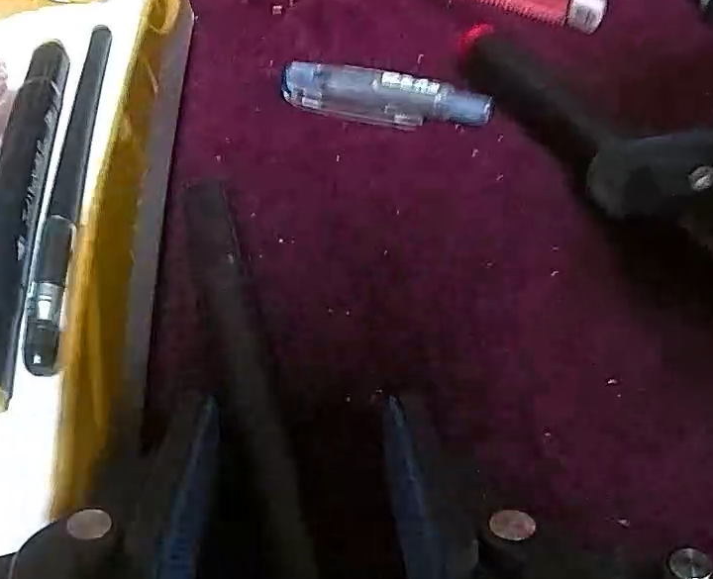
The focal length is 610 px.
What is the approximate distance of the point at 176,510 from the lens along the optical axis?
0.271 ft

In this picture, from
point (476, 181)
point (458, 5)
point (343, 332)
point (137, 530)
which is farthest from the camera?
point (458, 5)

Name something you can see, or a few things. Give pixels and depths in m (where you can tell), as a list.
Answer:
- black pen (251, 384): 0.134 m
- gold-rimmed white tray (130, 20)
- clear blue pen (384, 92)

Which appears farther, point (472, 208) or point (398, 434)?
point (472, 208)

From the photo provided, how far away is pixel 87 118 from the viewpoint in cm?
18.1

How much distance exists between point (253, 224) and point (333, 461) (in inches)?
2.82

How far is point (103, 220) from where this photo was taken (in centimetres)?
11.8

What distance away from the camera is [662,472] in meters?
0.13

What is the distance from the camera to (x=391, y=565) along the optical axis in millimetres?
121

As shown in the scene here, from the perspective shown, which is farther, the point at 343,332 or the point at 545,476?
the point at 343,332

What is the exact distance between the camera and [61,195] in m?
0.16

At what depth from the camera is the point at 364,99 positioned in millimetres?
188

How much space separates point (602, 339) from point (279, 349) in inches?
3.19

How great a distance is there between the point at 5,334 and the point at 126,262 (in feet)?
0.15

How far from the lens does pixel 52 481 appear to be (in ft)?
0.30

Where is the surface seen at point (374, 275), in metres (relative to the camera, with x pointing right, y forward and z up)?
(0.005, 0.159, 0.004)

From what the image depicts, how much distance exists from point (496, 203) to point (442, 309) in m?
0.04

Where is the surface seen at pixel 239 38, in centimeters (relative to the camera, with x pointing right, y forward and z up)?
(-4.4, 21.8, 9.6)
